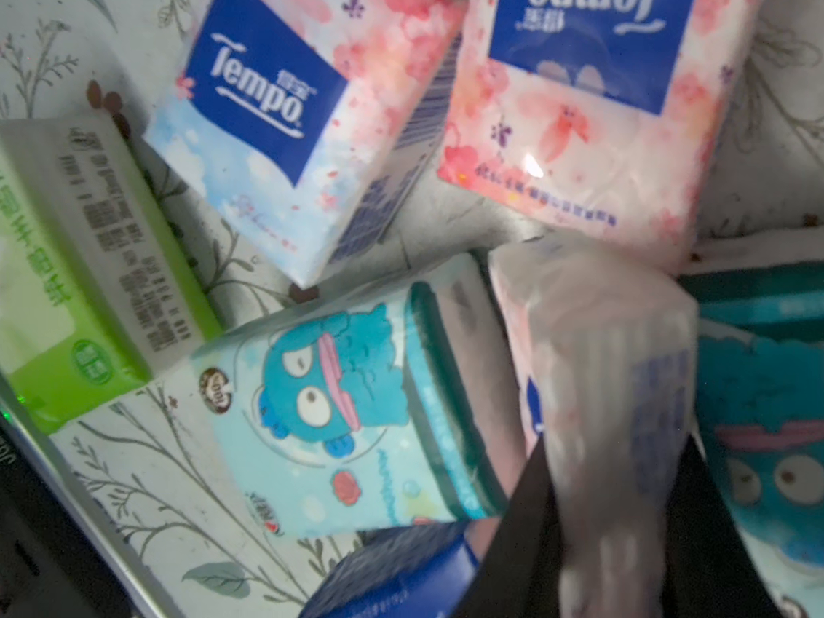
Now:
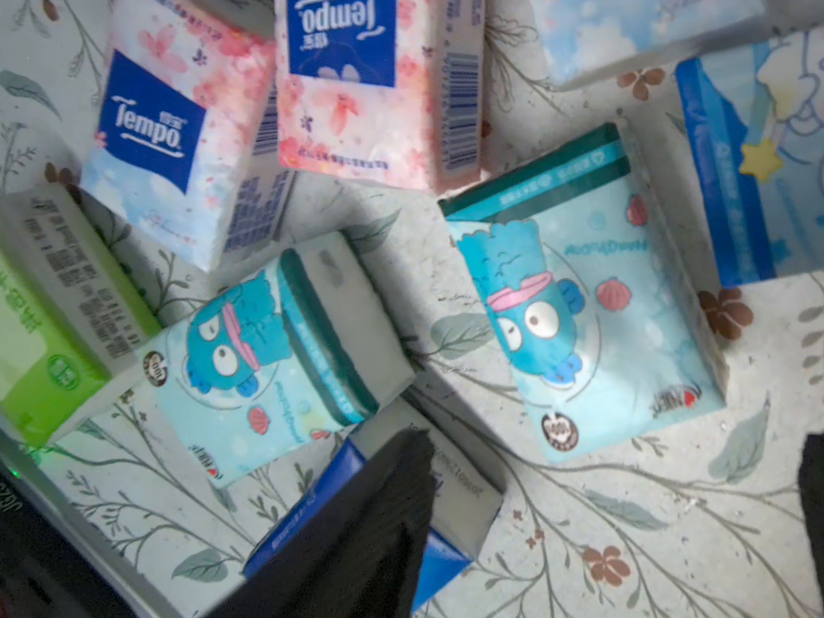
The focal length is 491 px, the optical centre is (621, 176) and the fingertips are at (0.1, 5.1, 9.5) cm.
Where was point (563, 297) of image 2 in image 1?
out of view
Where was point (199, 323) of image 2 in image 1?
[284, 350]
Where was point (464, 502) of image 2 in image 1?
out of view
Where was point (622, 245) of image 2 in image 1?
out of view
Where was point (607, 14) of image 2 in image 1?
out of view
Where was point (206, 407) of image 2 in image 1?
[278, 455]
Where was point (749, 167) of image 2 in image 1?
out of view
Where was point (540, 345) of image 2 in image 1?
[788, 510]
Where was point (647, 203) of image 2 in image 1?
out of view
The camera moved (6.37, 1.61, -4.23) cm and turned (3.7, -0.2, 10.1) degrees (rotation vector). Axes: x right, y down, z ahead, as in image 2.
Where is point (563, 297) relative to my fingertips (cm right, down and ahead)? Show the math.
Match in image 1: out of view, so can't triangulate
Estimated depth ≈ 12.6 cm
Right of the camera ≈ -1.5 cm
Down from the camera ≈ 2.9 cm
From the fingertips = (right, down, depth) − fingertips = (-1.5, 2.9, 12.6) − (0.1, 5.1, 9.5) = (-1.6, -2.2, 3.1) cm
Is that point where the fingertips would close? no
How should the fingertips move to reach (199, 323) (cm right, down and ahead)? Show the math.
Match in image 1: (284, 350)
Lens distortion: small
Corrected for the turn = (284, 350) rotated by (-3.7, 0.2, -10.1) degrees = (316, 445)
Disparity in y = 445 − 323 = 122 px
Pixels from centre = 445 − 176 = 269 px
Depth = (focal length × move down − pixels from centre × move ahead) ÷ disparity = (491 × 1.61 − 269 × (-4.23)) ÷ 122 = (790.51 − (-1137.87)) ÷ 122 = 1928.38 ÷ 122 = 15.8 cm
Right of the camera ≈ -13.6 cm
Down from the camera ≈ 4.4 cm
From the fingertips = (right, down, depth) − fingertips = (-13.6, 4.4, 15.8) − (0.1, 5.1, 9.5) = (-13.7, -0.7, 6.3) cm
Is that point where the fingertips would close? no
